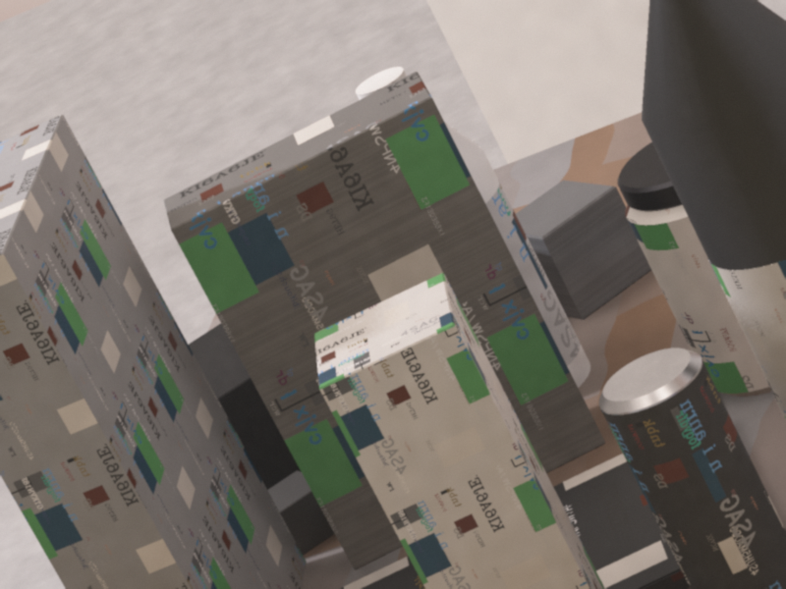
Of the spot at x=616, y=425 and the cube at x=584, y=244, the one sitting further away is the cube at x=584, y=244.
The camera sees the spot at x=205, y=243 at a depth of 1.87 metres.
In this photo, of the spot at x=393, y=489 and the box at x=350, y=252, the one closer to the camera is the spot at x=393, y=489.
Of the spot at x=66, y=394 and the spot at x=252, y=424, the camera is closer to the spot at x=66, y=394.
